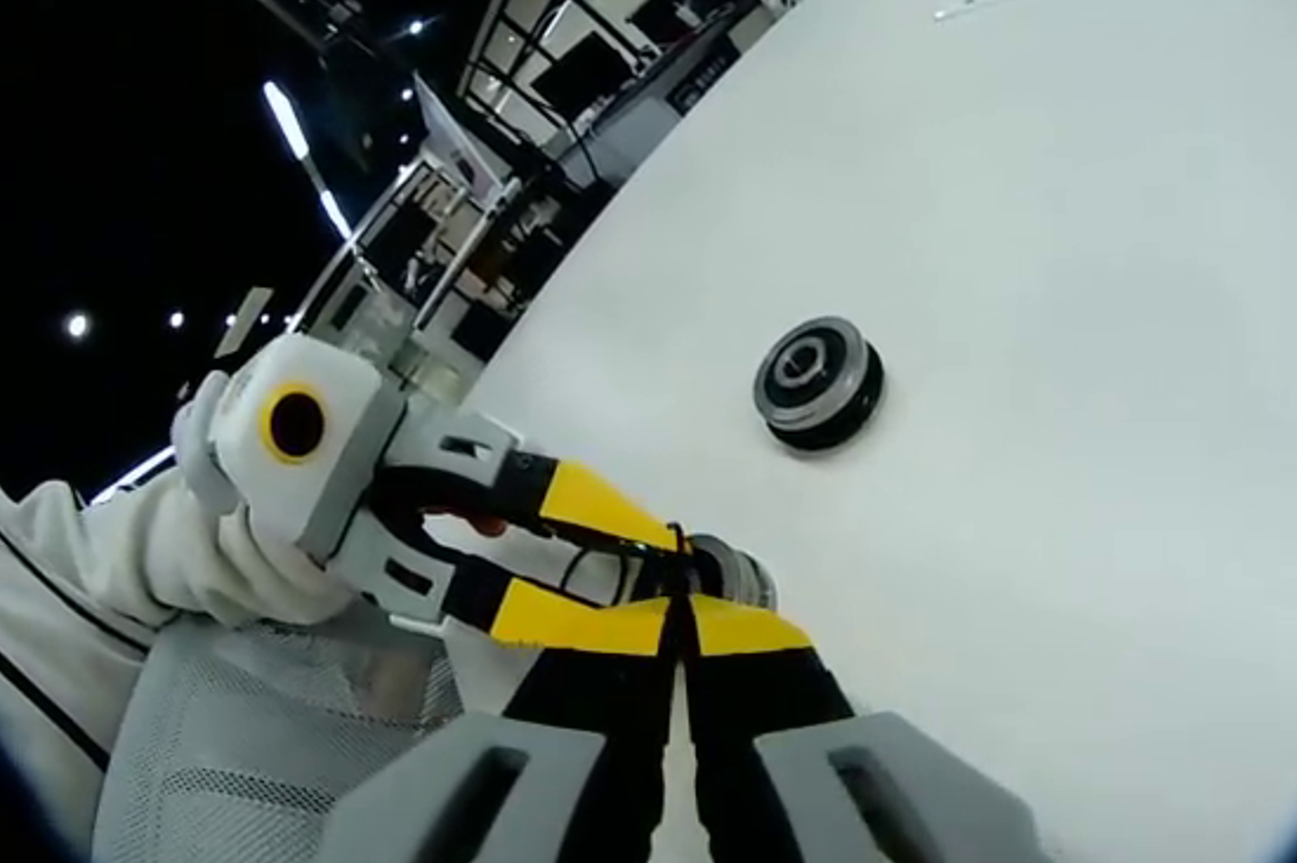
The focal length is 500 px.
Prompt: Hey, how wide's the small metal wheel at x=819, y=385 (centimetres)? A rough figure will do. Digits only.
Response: 4

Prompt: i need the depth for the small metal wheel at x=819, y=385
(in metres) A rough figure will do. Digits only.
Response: 0.14

